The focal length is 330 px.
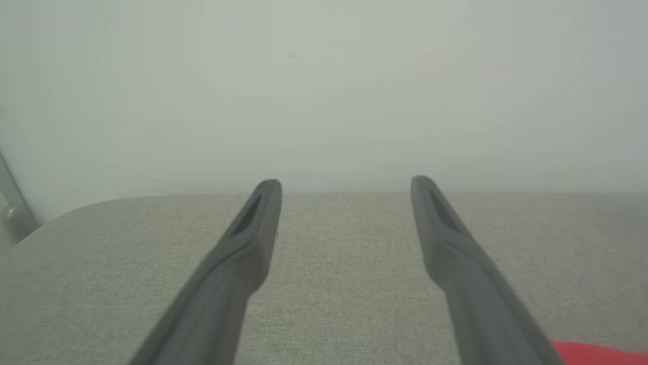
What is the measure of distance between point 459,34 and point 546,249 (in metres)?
0.354

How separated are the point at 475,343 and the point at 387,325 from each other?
221mm

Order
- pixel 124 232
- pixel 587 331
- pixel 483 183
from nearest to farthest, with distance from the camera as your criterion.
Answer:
pixel 587 331
pixel 124 232
pixel 483 183

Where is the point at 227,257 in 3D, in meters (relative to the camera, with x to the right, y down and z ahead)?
(-0.021, 0.016, 0.075)

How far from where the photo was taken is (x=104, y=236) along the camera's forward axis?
0.407 meters

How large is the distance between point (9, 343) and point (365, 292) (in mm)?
289

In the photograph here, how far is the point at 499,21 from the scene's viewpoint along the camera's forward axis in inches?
19.00

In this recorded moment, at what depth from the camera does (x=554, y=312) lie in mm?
261

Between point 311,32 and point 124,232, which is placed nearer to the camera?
point 124,232

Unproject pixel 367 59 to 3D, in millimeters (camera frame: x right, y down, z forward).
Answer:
(71, -202, 526)

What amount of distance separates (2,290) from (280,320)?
0.924ft

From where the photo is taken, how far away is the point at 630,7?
45.6 cm

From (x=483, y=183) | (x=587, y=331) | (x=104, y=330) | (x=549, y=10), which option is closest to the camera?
(x=587, y=331)

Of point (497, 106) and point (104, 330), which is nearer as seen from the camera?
point (104, 330)

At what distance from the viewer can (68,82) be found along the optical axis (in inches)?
23.05

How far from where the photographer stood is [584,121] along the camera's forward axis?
0.551 meters

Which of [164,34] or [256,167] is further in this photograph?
[256,167]

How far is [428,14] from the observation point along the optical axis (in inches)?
19.16

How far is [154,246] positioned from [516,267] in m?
0.381

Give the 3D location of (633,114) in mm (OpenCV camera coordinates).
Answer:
(582, -126, 539)

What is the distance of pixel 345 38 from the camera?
0.514 meters

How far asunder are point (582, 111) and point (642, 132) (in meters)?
0.148

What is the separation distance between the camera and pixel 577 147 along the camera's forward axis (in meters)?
0.576
